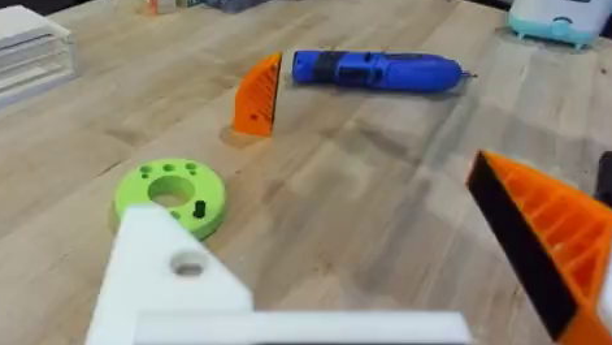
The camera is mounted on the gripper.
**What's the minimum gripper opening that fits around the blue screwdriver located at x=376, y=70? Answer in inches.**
1.7 inches

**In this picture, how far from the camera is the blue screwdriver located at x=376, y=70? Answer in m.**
0.551 metres

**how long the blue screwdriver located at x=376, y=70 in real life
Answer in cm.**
22.4 centimetres

